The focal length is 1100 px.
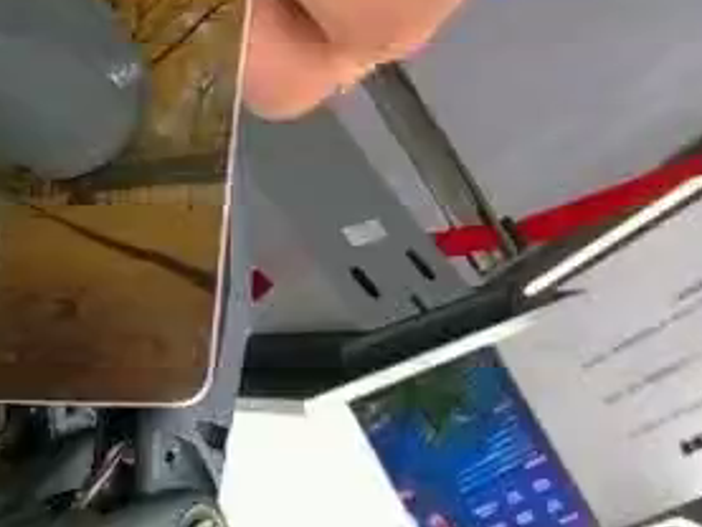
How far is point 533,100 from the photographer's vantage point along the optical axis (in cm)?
436.8

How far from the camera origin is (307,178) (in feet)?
4.537

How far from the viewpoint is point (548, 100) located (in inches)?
176.09

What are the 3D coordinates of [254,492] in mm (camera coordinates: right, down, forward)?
(-309, 717, 3418)

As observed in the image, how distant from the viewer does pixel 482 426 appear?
7.353 m

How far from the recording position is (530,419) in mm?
7467

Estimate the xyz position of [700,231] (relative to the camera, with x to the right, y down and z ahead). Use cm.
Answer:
(200.4, -18.0, 699.6)

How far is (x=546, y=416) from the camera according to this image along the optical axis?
7513 mm

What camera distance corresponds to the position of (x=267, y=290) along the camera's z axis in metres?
1.370

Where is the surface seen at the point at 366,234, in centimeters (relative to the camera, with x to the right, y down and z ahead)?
(1.2, -3.5, 137.7)

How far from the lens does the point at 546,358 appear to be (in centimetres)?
748.5

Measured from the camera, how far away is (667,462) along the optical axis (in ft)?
23.538
